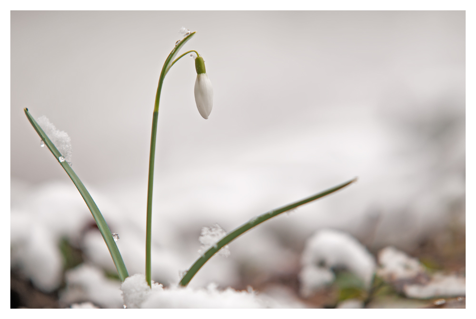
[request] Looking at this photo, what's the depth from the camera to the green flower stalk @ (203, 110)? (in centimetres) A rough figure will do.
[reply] 16 cm
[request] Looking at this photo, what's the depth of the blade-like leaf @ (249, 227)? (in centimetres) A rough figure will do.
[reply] 14 cm
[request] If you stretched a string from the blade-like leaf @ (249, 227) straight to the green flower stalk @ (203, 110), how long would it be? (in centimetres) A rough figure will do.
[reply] 5 cm
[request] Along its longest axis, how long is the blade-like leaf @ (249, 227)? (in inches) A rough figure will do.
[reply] 3 in
